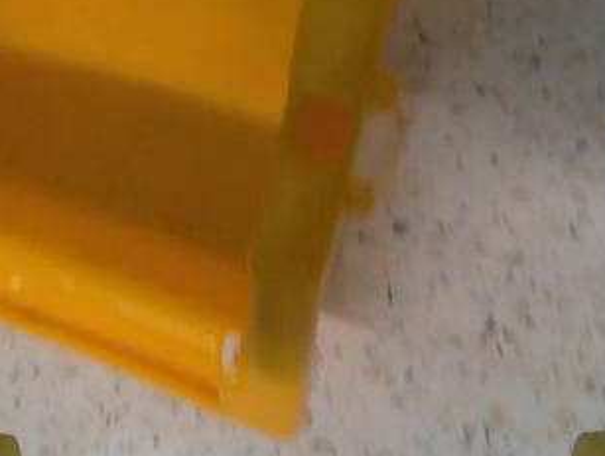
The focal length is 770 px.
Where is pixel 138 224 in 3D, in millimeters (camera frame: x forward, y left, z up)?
(178, 38, 1)

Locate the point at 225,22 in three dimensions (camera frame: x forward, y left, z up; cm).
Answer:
(17.1, 1.7, 4.6)

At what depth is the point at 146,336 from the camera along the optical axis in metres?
0.140

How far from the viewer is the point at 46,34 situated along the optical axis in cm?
18.2

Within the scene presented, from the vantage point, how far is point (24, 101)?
0.184 meters

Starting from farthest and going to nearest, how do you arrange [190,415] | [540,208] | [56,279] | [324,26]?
[190,415], [540,208], [56,279], [324,26]

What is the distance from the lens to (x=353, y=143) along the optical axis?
102mm

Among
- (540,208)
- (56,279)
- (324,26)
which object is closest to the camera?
(324,26)

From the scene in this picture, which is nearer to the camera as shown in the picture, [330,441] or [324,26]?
[324,26]

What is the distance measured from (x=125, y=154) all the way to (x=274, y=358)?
7.2cm

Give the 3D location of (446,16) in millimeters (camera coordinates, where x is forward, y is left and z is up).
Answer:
(162, -30, 45)

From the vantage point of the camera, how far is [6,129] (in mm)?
185

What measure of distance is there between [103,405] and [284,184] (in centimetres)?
10.4

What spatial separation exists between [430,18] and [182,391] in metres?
0.092

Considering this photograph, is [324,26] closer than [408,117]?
Yes

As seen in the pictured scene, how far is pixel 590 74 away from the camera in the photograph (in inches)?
6.13

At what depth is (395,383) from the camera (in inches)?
6.65

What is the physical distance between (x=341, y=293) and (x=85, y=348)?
5.6 centimetres

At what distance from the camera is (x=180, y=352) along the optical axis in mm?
139

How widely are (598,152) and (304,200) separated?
7.8cm

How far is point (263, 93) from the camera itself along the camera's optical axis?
17.0 centimetres

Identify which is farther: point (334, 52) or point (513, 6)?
point (513, 6)

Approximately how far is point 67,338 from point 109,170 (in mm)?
45
